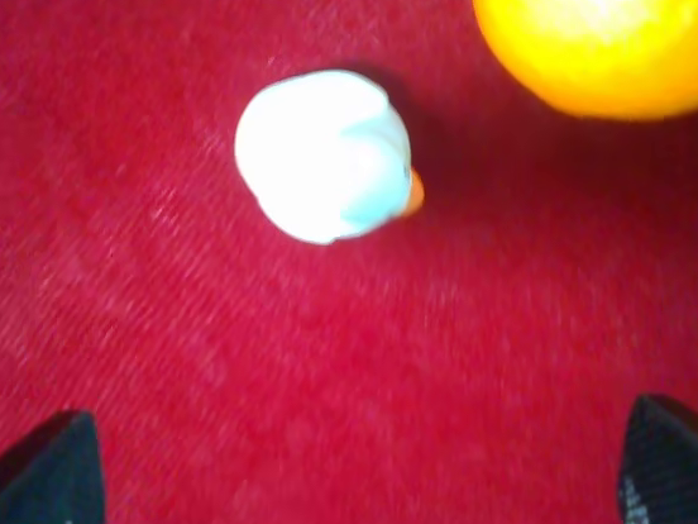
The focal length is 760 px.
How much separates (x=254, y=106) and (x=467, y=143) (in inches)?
2.57

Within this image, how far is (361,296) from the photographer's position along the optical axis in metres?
0.24

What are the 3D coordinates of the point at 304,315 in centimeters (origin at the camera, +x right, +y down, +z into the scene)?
(-1.4, 1.7, 24.0)

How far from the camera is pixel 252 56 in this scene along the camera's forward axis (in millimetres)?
217

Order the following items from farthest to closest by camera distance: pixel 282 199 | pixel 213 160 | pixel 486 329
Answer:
1. pixel 486 329
2. pixel 213 160
3. pixel 282 199

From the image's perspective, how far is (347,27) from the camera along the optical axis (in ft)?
0.71

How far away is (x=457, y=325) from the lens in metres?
0.24

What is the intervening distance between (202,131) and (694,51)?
0.13 m

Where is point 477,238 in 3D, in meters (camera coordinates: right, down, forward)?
(0.040, -0.007, 0.236)

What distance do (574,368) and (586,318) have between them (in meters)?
0.02

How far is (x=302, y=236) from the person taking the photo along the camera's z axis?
0.698ft

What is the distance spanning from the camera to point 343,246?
0.23 m

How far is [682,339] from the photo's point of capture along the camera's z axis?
249 mm

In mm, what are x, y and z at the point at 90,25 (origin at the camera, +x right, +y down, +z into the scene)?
(-71, -65, 213)

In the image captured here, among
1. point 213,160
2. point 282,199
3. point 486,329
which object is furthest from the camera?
point 486,329

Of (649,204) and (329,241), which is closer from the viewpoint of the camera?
(329,241)

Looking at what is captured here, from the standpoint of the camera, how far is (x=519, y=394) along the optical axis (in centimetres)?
25.2

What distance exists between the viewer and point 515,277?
9.46 inches

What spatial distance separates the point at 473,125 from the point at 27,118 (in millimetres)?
128

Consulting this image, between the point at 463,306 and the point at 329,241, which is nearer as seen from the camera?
the point at 329,241

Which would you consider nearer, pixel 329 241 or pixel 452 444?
pixel 329 241

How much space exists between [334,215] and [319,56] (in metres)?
0.05

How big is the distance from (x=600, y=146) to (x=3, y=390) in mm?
197
